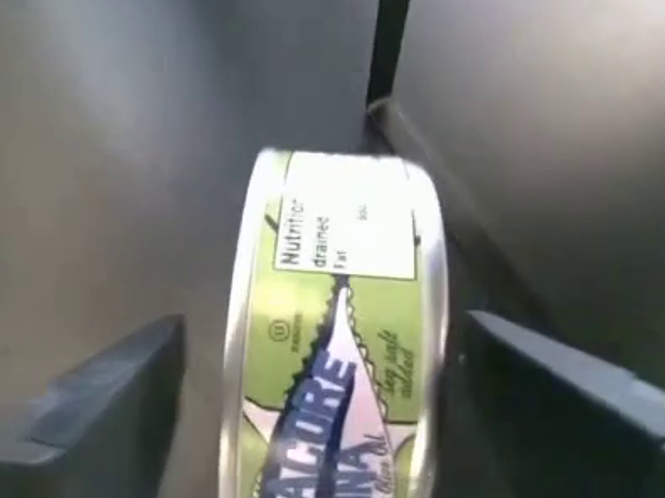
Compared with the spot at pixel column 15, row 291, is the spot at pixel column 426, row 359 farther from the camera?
No.
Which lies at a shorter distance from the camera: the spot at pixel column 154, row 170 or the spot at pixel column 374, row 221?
The spot at pixel column 374, row 221.
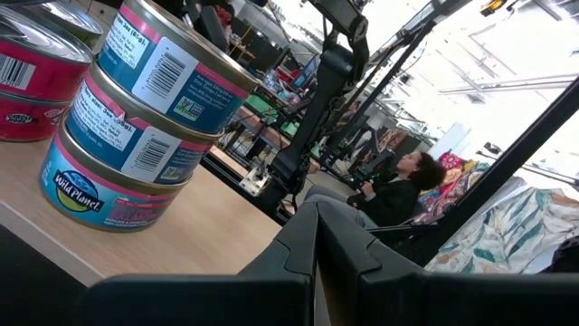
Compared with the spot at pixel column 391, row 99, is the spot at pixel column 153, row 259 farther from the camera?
No.
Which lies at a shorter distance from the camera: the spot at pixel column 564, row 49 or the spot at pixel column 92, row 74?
The spot at pixel column 92, row 74.
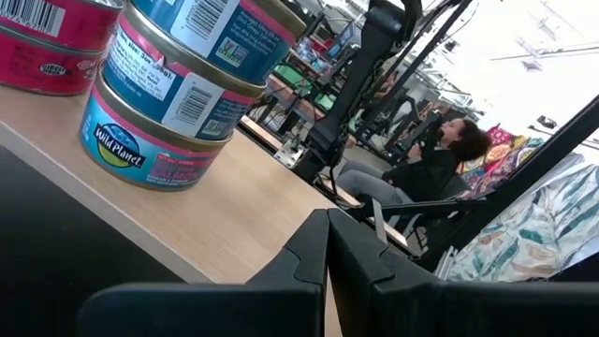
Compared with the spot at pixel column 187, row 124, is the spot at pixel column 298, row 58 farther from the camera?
Yes.
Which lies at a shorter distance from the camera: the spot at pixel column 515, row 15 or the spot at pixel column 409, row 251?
The spot at pixel column 409, row 251.
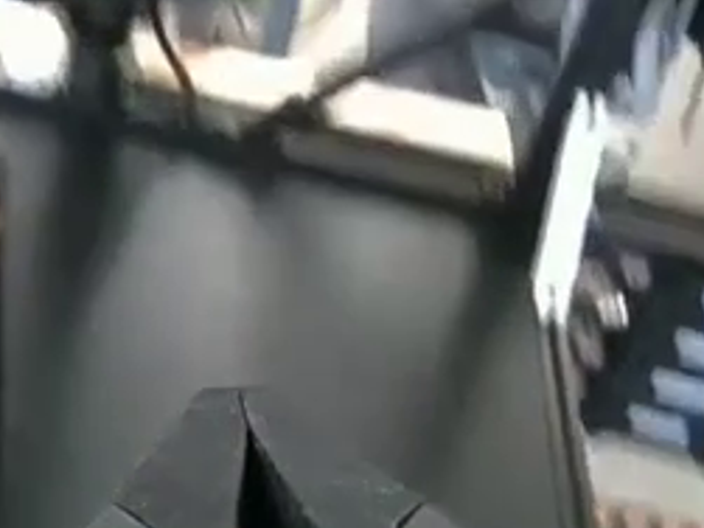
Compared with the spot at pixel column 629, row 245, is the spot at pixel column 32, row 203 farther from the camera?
No.
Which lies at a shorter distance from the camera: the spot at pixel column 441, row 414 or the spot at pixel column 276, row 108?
The spot at pixel column 441, row 414.
